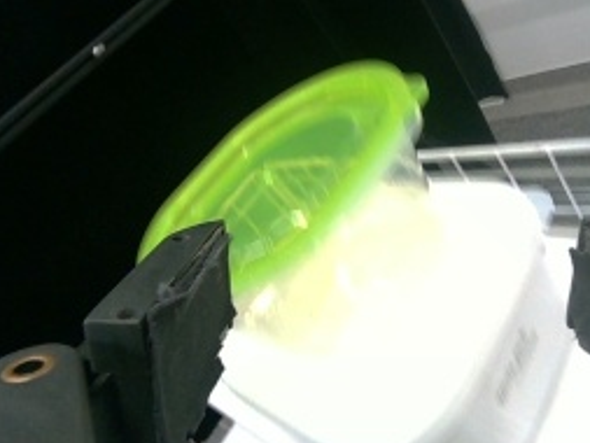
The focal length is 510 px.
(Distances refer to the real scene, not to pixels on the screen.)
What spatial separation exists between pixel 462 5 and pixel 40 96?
4.612ft

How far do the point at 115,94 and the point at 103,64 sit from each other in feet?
0.223

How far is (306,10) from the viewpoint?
150.9cm

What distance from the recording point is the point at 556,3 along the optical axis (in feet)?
5.116

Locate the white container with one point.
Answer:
(425, 339)

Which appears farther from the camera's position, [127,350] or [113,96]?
[113,96]

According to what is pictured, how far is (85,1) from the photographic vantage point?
1171 mm

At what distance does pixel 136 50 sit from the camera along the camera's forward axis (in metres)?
1.224

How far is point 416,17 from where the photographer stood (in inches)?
54.19

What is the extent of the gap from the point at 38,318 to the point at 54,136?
377 mm

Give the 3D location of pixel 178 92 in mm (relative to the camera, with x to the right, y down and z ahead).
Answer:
(-280, -317, 1286)

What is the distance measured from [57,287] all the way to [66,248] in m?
0.085

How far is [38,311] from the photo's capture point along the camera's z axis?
43.79 inches

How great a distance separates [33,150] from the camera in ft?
3.548

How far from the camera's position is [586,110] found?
1.547 metres

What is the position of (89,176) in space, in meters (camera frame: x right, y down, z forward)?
(-0.437, -0.098, 1.156)

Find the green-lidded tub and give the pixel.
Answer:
[297, 190]

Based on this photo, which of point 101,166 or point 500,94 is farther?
point 500,94

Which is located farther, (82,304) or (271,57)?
(271,57)
